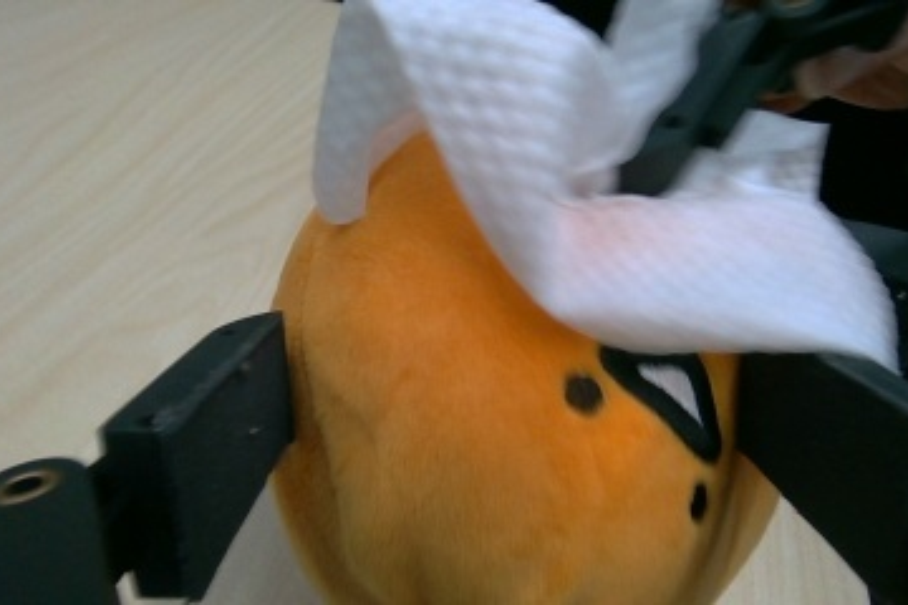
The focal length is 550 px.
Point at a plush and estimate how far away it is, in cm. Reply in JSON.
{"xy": [515, 470], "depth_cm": 8.3}
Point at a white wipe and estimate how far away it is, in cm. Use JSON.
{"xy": [722, 268], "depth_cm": 7.5}
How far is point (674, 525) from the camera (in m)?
0.08
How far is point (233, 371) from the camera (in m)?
0.07
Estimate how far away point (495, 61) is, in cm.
6.7
